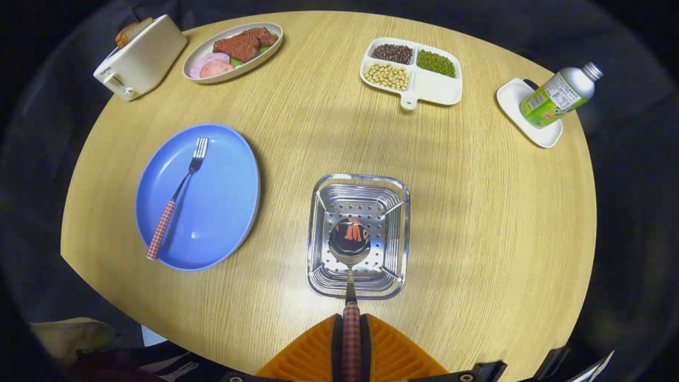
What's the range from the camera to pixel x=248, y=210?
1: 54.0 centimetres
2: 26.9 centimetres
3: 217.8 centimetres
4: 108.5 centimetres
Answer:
2
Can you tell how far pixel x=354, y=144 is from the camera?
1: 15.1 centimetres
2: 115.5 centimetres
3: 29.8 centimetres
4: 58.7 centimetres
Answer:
3
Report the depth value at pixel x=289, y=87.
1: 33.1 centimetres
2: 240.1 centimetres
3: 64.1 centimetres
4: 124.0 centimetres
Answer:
1
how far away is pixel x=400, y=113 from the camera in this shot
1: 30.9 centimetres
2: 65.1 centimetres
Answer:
1
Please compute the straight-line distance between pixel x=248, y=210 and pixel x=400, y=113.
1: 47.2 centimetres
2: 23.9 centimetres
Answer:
2
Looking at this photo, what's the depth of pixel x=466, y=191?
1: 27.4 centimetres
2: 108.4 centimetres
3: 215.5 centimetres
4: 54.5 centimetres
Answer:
1
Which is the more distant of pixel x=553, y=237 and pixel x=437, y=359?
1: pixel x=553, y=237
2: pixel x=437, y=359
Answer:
1
